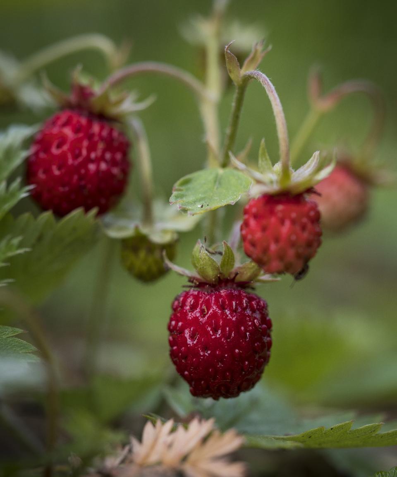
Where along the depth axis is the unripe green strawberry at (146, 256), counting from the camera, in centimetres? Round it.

12

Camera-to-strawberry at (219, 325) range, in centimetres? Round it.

10

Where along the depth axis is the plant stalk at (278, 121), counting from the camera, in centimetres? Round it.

10

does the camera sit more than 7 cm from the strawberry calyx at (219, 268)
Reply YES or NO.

YES.

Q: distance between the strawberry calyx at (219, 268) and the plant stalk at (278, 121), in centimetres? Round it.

2

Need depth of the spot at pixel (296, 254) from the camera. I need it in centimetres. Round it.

9

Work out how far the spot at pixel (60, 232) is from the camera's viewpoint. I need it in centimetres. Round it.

11

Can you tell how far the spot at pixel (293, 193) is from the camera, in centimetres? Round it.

10

